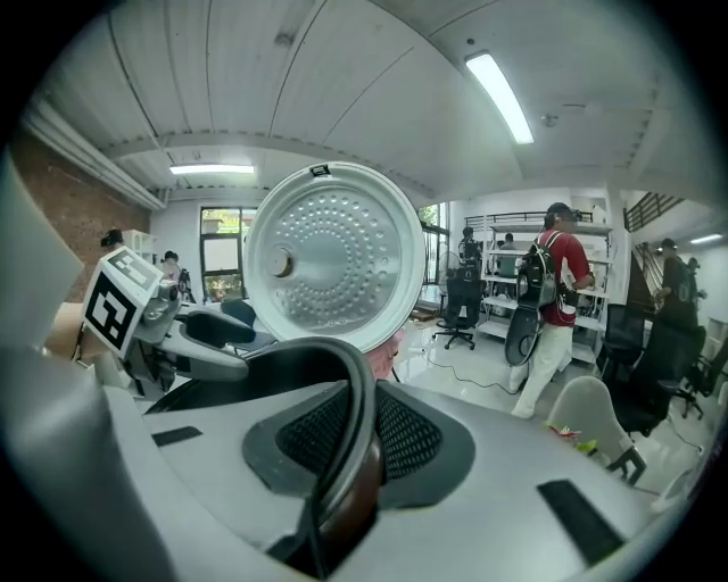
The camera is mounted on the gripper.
Between the spot at column 468, row 194 and the spot at column 273, row 399, how far is it? Give it in cm. Round it. Don't use digits.
Four hundred twenty-one centimetres.

Between the spot at column 284, row 324 and the spot at column 254, row 179, how far is it? Give it in cm. Round it. Don't use digits.
Three hundred ninety-one centimetres.

Between the spot at column 371, row 242 and the spot at column 398, row 172, how far is it? Give it in cm. Round it. Don't use digits.
Three hundred thirty-nine centimetres.

Please tell me the depth of the spot at column 254, row 179 as seen from the camera. Give it in cm. Round it. Don't use digits.
Two hundred sixty-one centimetres.

In this picture, how far from the camera is the spot at column 259, row 179? Give it in cm. Round it. Don't use digits.
Two hundred sixty centimetres.

Which sits in front relative to the camera, the spot at column 468, row 194 or the spot at column 273, row 399?
The spot at column 273, row 399.

Is the spot at column 398, row 172 or the spot at column 371, row 242 the nearer one?
The spot at column 371, row 242.

distance from camera to the spot at column 284, row 324? Give it in cm. Round it. Don't use digits.
Twenty-five centimetres.

